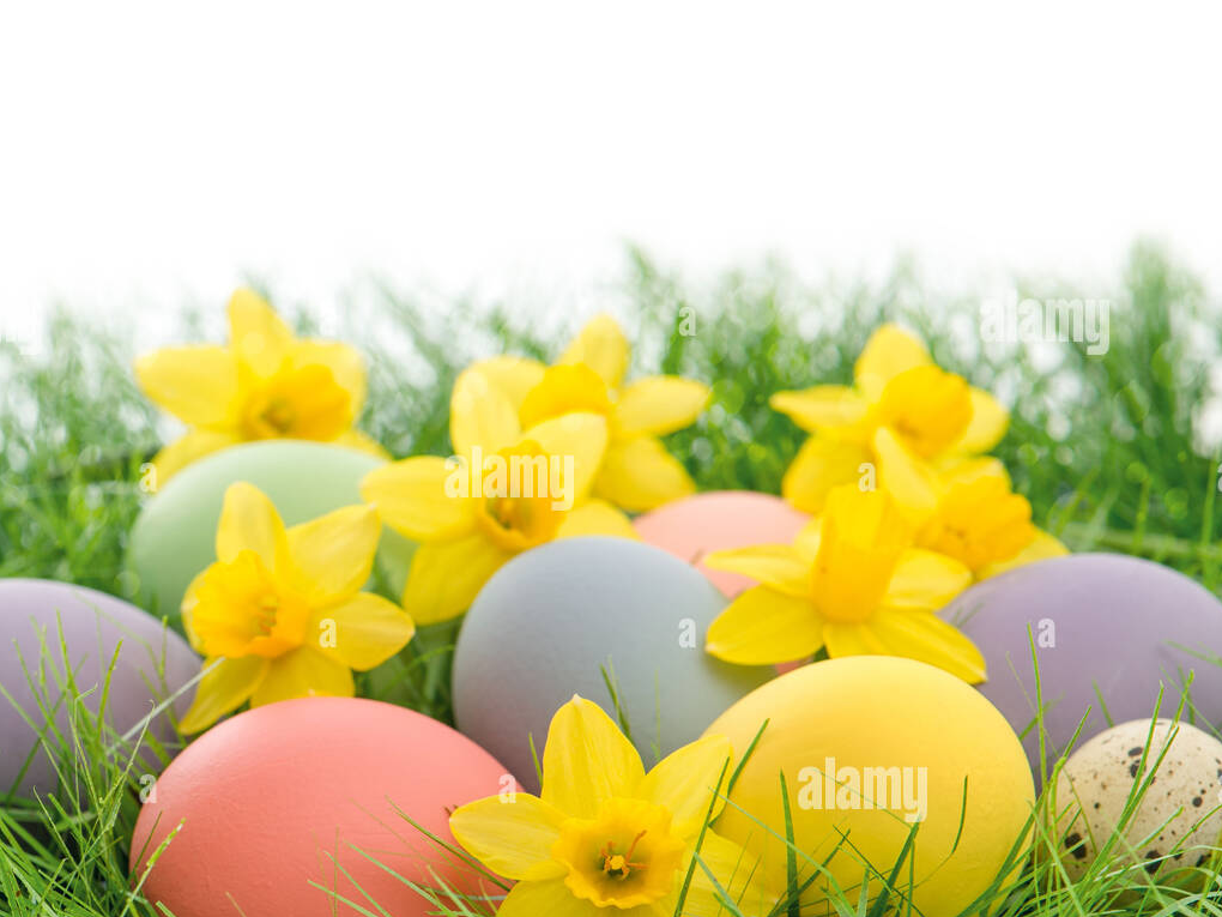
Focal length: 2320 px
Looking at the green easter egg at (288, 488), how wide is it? 48mm
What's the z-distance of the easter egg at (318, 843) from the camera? 332mm
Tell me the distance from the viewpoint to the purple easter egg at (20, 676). 375mm
